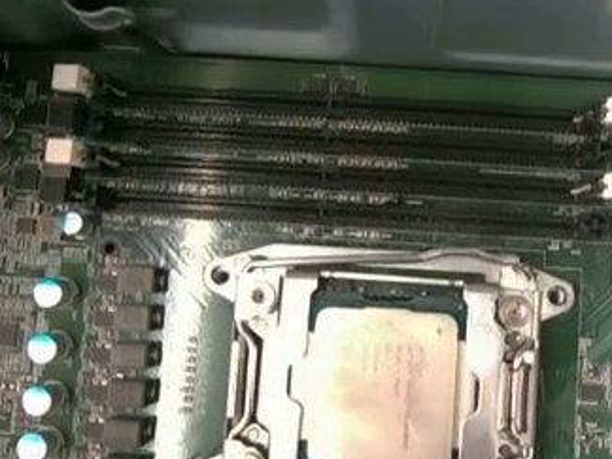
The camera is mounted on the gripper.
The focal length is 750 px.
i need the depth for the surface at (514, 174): 20.5 cm
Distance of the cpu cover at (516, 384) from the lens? 19.5 cm
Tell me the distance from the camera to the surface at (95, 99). 21.3 cm
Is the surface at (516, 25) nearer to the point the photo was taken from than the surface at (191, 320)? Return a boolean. true
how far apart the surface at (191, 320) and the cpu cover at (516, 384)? 9.1 cm
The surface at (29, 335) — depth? 21.9 cm
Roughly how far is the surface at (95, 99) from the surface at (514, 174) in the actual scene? 11.7 cm
